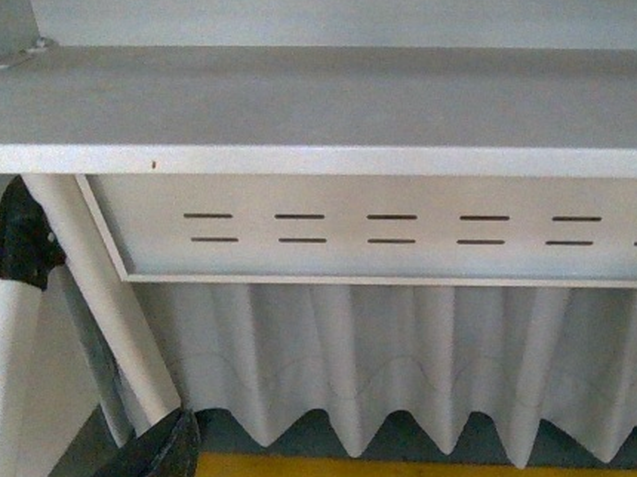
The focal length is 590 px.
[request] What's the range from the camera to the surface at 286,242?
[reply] Around 61.4 centimetres.
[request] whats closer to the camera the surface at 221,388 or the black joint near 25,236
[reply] The black joint near 25,236.
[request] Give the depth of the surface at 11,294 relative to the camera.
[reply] Around 56.7 centimetres.
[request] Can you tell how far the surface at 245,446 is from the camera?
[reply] Around 86.3 centimetres.
